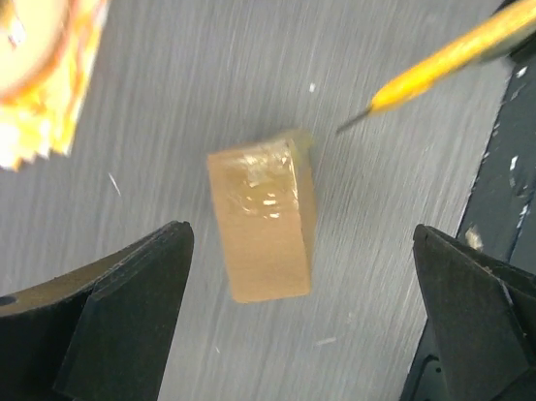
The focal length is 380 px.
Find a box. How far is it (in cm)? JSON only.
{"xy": [262, 180], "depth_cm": 22.1}
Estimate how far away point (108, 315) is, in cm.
8.6
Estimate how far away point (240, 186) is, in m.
0.222
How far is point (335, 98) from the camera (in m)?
0.394
